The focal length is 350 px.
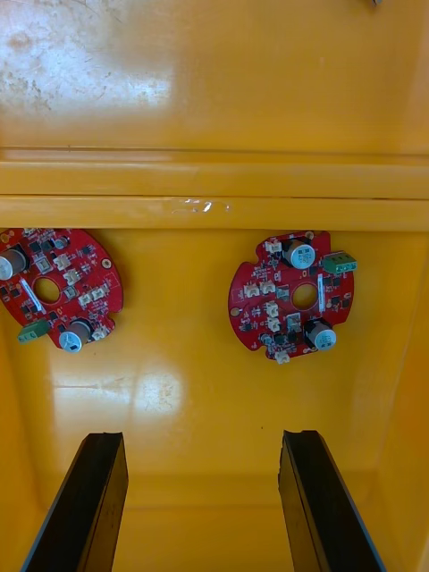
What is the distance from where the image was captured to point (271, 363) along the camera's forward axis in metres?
0.267

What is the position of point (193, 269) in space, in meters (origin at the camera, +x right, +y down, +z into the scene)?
(-0.009, -0.005, 0.240)

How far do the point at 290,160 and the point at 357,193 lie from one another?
6.0cm

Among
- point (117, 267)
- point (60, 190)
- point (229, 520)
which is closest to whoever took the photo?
point (60, 190)

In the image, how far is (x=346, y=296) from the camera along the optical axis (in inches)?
9.71

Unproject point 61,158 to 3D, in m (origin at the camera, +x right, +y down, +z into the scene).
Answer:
(-0.088, -0.072, 0.212)

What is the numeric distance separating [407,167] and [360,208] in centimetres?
2.7

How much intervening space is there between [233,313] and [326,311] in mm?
68

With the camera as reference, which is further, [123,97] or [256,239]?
[256,239]

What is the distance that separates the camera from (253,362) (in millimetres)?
266

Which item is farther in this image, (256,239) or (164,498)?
(164,498)

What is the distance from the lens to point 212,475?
1.003 feet

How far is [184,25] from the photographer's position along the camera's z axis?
0.192 meters

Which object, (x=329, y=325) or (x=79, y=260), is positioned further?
(x=329, y=325)

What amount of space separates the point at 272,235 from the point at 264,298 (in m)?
0.042

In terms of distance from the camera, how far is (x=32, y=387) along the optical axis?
27.1 centimetres

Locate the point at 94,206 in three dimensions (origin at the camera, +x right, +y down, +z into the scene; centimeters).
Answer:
(-5.1, -3.2, 16.2)

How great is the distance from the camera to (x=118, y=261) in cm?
23.7

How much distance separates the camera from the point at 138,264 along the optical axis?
23.8 centimetres

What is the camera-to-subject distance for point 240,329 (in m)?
0.240

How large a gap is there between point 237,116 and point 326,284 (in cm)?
12.4

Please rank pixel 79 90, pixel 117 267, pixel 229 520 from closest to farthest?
pixel 79 90 < pixel 117 267 < pixel 229 520

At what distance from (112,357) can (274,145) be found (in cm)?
18.6
